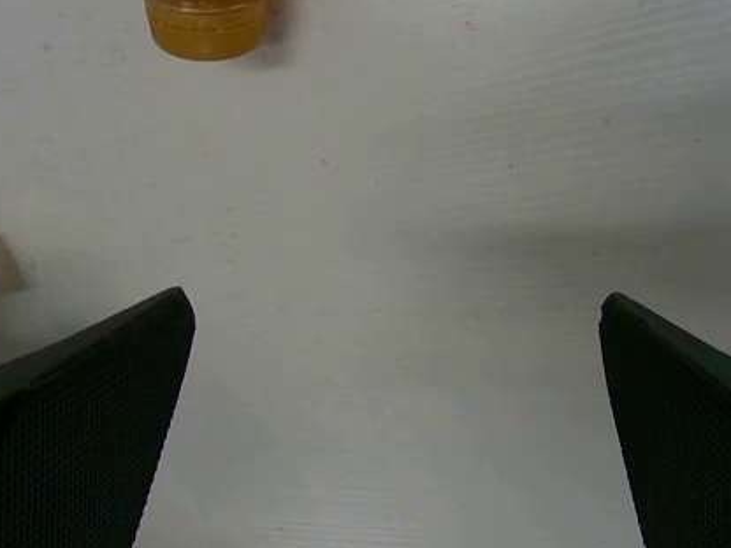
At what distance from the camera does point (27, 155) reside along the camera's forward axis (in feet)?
1.11

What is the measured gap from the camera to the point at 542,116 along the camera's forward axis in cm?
23.1

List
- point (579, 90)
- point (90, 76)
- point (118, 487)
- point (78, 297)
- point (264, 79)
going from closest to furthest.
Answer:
point (118, 487), point (579, 90), point (264, 79), point (90, 76), point (78, 297)

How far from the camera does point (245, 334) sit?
0.33m

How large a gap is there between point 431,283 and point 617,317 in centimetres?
14.8

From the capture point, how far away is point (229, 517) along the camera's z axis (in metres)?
0.40

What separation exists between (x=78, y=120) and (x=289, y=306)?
127 mm

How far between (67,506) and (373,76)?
0.608 feet

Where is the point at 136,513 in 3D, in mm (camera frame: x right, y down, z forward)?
(-41, 43, 130)

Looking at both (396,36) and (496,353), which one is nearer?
(396,36)

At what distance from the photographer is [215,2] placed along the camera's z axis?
0.23 meters

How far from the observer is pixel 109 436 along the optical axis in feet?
0.38

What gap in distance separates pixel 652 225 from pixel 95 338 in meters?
0.19

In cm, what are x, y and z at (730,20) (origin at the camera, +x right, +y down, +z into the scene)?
(11.0, -7.7, 19.4)

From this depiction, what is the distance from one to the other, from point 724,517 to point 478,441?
225mm

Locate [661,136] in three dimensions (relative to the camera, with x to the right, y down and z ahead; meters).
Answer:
(0.098, -0.045, 0.217)

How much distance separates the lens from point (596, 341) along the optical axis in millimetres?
261

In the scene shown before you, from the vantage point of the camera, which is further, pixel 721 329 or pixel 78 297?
pixel 78 297

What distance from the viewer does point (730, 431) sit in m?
0.08

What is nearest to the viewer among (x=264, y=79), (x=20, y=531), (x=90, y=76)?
(x=20, y=531)

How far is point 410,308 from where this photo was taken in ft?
0.95

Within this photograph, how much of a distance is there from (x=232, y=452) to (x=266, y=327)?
0.09 metres

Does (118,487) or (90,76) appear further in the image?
(90,76)
